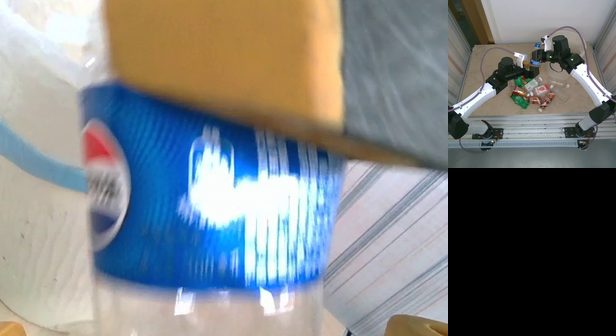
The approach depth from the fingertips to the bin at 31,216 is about 0.19 m.
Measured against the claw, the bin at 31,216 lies left.
